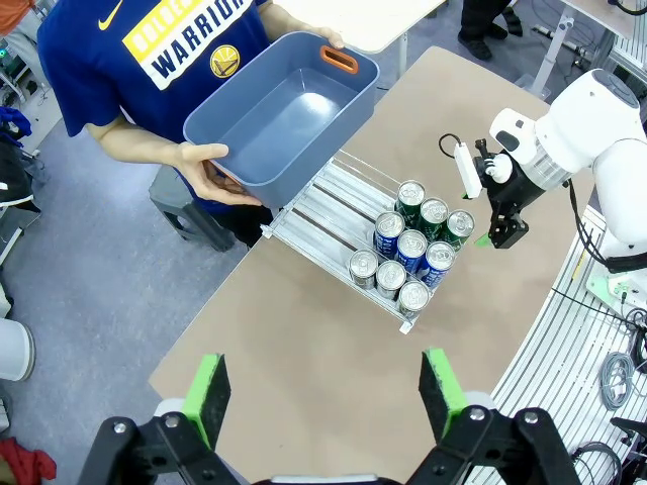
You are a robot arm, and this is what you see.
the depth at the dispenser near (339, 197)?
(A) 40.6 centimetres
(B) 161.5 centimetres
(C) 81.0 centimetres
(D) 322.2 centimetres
(C)
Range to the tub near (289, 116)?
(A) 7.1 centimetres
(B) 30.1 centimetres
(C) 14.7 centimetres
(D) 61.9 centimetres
(D)
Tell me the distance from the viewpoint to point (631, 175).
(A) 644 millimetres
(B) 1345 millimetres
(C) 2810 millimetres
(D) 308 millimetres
(D)
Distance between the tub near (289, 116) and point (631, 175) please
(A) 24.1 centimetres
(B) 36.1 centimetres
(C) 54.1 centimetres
(C)
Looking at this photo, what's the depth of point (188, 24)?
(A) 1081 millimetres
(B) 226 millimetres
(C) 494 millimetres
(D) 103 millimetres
(C)
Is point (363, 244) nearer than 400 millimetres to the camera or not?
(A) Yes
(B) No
(B)
